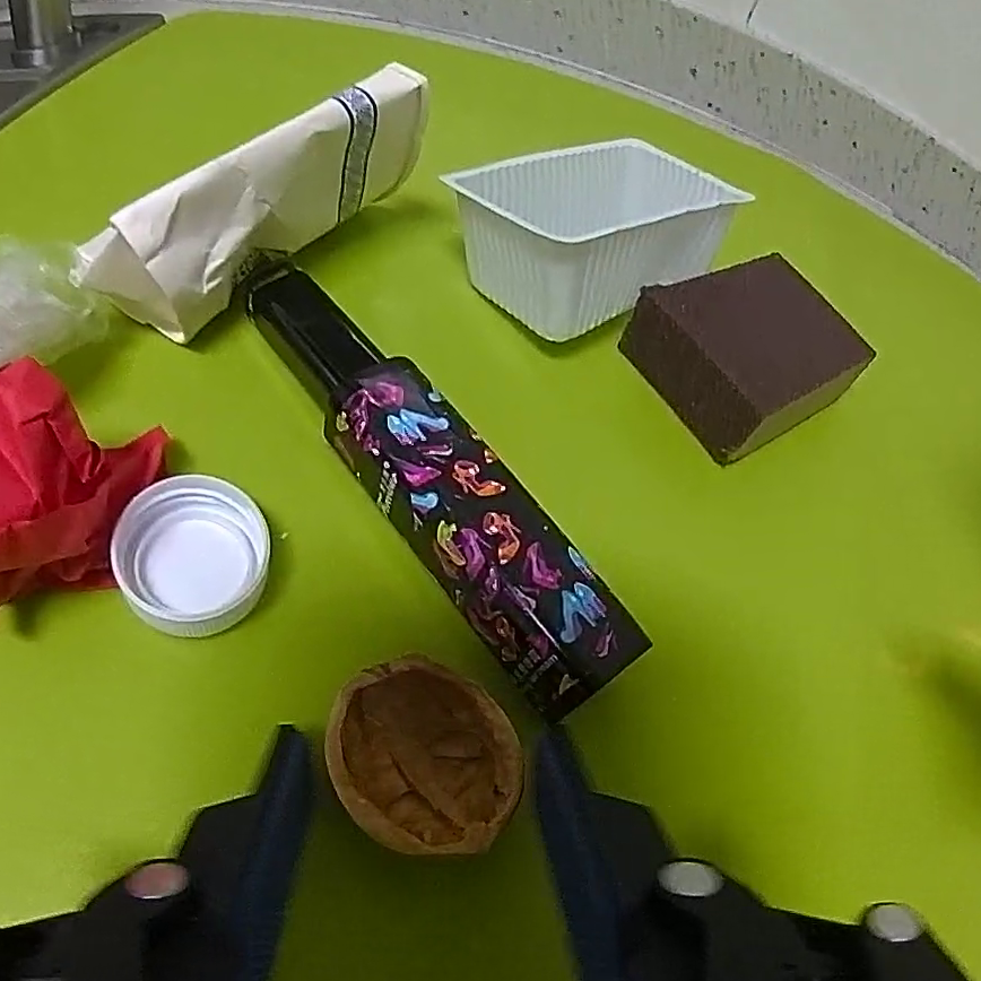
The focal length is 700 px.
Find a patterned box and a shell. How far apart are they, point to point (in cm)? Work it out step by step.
Patterned box: at (472, 526), depth ~ 13.0 cm
Shell: at (424, 774), depth ~ 11.9 cm
Gap in the image plane ~ 4.5 cm
Depth gap = 13.0 - 11.9 = 1.1 cm
Straight-line distance = sqrt(gap in the image plane**2 + depth gap**2) = sqrt(4.5**2 + 1.1**2) = 4.6 cm
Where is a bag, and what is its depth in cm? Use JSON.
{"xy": [269, 203], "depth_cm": 14.3}
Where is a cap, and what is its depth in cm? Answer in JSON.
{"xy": [190, 554], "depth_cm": 13.6}
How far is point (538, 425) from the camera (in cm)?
17.1
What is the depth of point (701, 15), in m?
0.250
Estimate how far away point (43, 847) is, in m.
0.110
